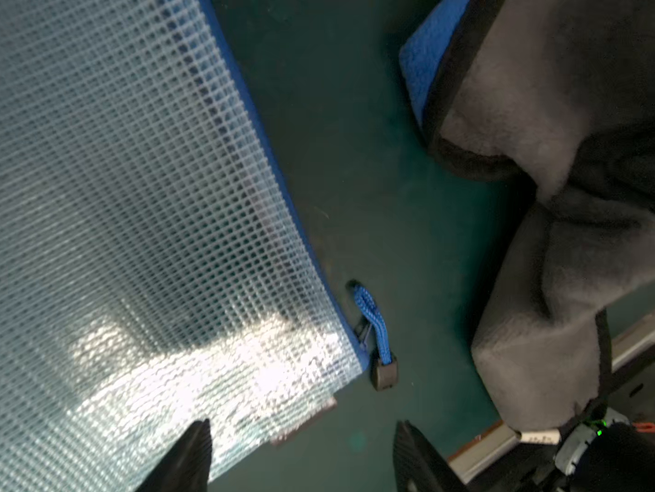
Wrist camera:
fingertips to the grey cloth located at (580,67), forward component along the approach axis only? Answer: 0.069 meters
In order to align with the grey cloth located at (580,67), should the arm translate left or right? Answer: Right
